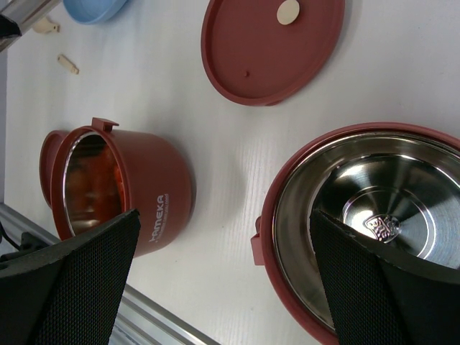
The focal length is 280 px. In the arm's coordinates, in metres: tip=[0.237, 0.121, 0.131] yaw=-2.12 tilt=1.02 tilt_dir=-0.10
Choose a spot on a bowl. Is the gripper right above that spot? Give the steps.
Bowl: pixel (87, 12)
Where the gripper would land: (274, 203)
Gap right in the picture ≈ -0.331 m
Gap up in the picture ≈ 0.265 m
Picture right, in the arm's axes = (cos(yaw), sin(yaw)) = (cos(-2.12), sin(-2.12)) = (-0.522, -0.853)
Picture up, in the arm's axes = (-sin(yaw), cos(yaw)) = (0.853, -0.522)
Move = gap right · picture right + gap up · picture up = -0.331 · (-0.522, -0.853) + 0.265 · (0.853, -0.522) = (0.399, 0.144) m
New position = tip + move = (0.237, 0.121) + (0.399, 0.144) = (0.636, 0.265) m
Length of the move = √(0.399² + 0.144²) = 0.424 m
Lined up (within 0.02 m)? 0.424 ≥ 0.02, so no
